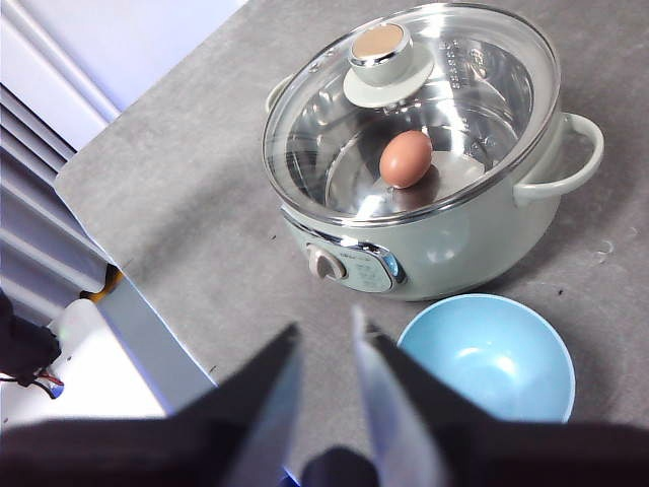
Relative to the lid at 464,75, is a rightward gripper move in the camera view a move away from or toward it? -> toward
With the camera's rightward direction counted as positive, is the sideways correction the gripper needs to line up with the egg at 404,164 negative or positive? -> positive
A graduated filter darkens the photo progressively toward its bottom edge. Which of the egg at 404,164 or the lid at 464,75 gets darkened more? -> the egg
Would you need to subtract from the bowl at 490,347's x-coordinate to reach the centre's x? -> yes
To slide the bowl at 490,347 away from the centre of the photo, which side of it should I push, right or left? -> left
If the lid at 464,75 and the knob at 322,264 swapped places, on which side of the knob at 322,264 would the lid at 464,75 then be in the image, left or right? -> left
